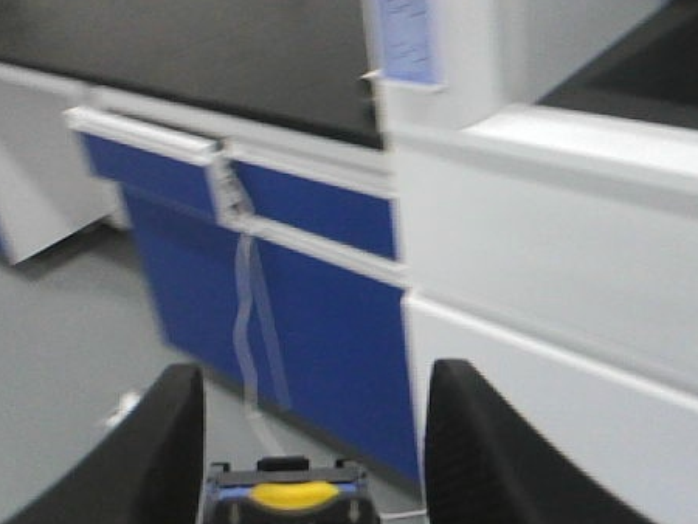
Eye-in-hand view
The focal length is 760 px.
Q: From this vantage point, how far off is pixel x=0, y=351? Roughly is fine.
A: About 2.0 m.
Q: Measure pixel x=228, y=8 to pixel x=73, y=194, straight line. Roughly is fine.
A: approx 1.0 m
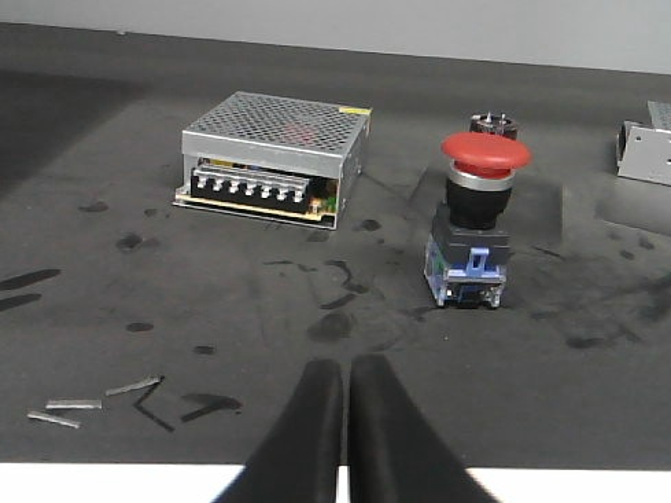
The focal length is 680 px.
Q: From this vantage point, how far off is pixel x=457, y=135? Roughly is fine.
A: About 0.3 m.
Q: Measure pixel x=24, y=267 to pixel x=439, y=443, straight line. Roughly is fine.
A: approx 0.3 m
